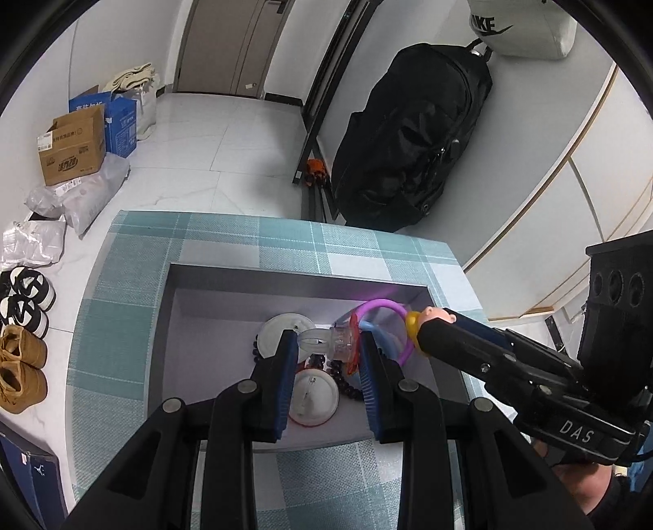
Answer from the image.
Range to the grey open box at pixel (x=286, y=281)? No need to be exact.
0.15 m
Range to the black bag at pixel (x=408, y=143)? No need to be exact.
0.36 m
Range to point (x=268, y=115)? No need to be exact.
1.56 m
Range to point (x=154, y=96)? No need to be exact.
0.83 m
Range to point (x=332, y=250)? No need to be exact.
0.27 m
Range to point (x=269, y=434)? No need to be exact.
0.06 m
